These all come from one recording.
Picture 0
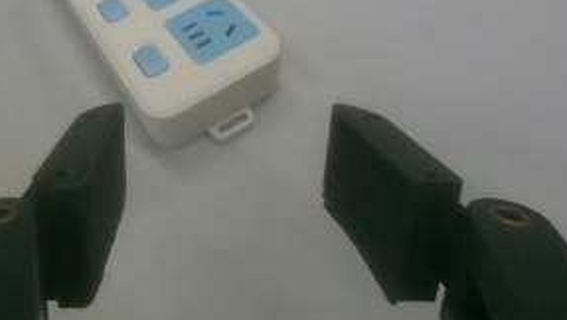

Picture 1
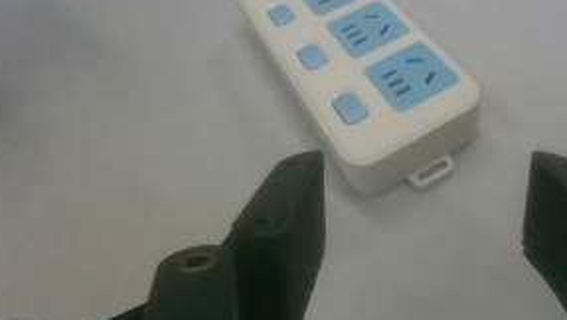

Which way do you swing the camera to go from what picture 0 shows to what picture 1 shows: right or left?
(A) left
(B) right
A
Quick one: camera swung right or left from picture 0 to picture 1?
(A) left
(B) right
A
